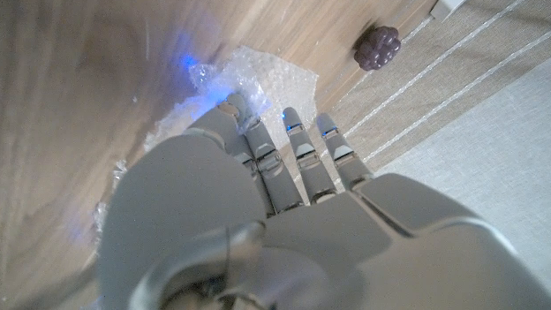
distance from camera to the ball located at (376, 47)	13 inches
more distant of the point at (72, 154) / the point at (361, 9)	the point at (361, 9)
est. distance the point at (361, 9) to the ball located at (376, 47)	3 inches
